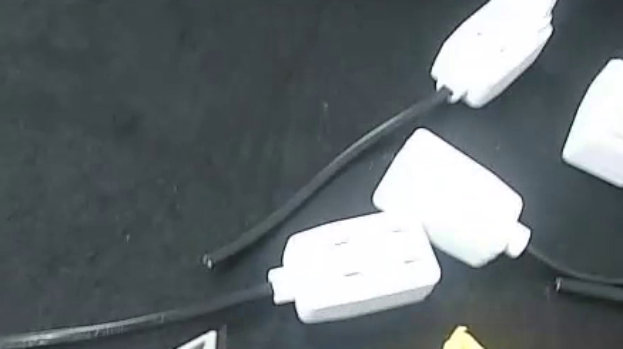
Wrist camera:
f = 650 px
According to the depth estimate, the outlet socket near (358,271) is 8.3 inches from the camera.
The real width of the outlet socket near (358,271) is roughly 1.4 inches.
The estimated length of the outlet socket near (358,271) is 2.2 inches.
